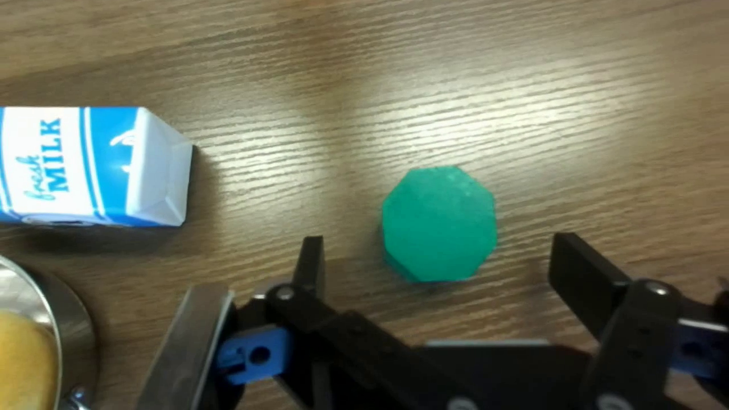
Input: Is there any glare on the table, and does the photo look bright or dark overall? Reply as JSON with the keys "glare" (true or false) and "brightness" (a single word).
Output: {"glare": true, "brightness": "bright"}
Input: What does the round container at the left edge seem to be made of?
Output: Shiny silver metal
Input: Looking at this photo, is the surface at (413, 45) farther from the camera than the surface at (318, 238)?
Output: Yes.
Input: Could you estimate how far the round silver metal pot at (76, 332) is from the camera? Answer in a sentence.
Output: The camera is 6.2 inches from the round silver metal pot at (76, 332).
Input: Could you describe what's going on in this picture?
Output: A black gripper with blue parts reaches in from the bottom of the view, its open fingers on either side of a green, faceted object on a wood-grain table. To the left lies a blue and white milk carton, and below it is part of a silver metal pot with something yellow inside.
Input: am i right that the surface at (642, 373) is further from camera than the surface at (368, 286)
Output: No.
